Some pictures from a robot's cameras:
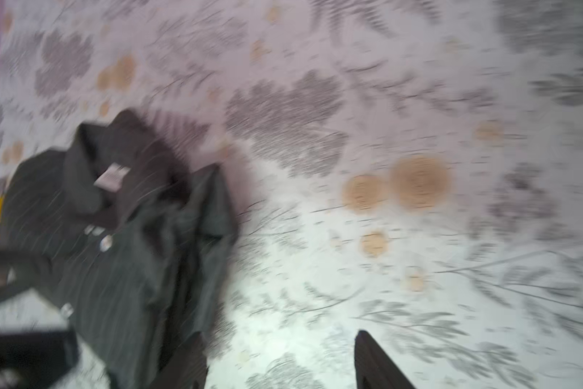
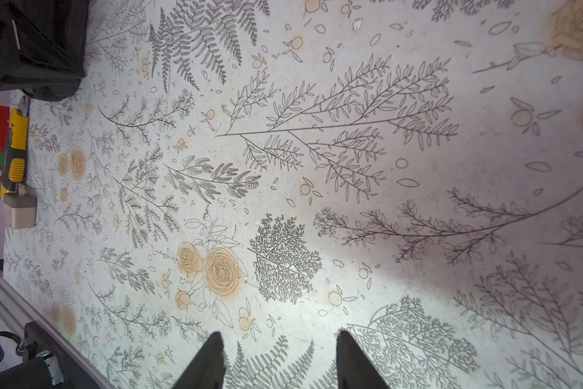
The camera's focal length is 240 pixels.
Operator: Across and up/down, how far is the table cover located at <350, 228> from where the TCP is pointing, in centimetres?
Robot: 4.7 right, 0.5 up
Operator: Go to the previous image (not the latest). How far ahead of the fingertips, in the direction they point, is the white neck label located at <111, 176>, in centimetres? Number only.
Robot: 16.5
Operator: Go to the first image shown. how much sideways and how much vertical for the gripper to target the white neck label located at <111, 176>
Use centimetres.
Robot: 16.2 left, 0.6 up
